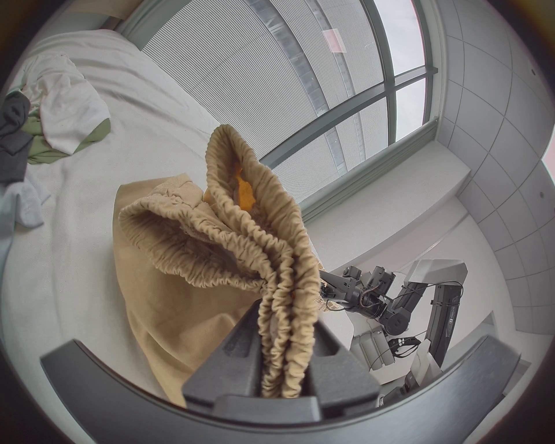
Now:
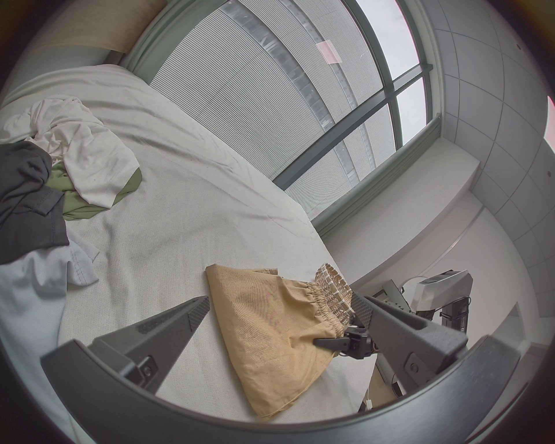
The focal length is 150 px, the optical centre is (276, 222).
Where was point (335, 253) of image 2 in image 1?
[315, 239]
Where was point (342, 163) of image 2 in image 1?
[332, 151]
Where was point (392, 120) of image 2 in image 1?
[388, 115]
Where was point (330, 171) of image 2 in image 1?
[319, 157]
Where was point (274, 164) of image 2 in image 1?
[262, 144]
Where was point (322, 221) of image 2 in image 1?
[306, 207]
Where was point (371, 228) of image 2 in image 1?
[353, 220]
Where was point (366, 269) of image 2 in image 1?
[345, 259]
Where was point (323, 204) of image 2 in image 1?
[308, 190]
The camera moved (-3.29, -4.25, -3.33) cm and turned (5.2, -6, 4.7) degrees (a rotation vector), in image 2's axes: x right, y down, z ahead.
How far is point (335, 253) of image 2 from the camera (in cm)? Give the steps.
Match in image 1: (315, 239)
Lens distortion: small
With the camera's turn undone = (315, 239) rotated by (-5.2, 6, -4.7) degrees = (335, 250)
Parallax in y = 250 − 253 = -3 px, too small to triangulate
Estimated depth ≈ 194.8 cm
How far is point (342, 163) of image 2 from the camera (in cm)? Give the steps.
Match in image 1: (332, 151)
Lens distortion: too large to triangulate
Estimated depth ≈ 146.6 cm
